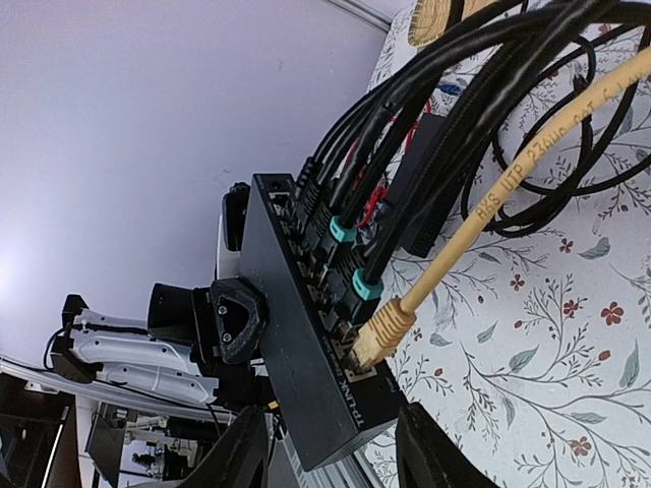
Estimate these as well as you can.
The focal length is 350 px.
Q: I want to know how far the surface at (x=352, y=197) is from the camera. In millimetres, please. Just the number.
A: 137
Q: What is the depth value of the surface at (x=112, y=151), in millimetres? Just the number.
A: 569
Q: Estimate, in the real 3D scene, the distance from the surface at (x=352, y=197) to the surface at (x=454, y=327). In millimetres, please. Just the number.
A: 237
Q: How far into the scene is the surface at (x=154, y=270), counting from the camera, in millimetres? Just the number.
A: 658
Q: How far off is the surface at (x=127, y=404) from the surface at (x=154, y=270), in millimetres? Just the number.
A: 350
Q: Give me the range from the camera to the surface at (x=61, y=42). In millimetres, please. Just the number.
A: 464
